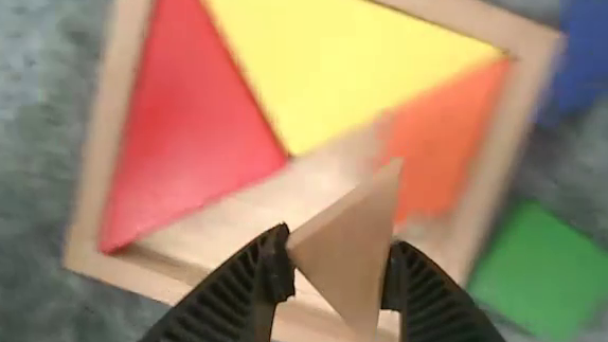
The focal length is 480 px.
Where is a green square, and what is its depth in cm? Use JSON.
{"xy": [547, 274], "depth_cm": 16.0}
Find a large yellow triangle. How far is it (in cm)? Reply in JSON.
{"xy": [317, 56], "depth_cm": 14.4}
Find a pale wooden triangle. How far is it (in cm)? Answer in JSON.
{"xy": [356, 227], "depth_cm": 11.1}
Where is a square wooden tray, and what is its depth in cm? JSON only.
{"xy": [531, 68], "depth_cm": 14.0}
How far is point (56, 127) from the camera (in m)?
0.167
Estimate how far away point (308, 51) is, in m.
0.144
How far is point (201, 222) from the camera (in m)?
0.165
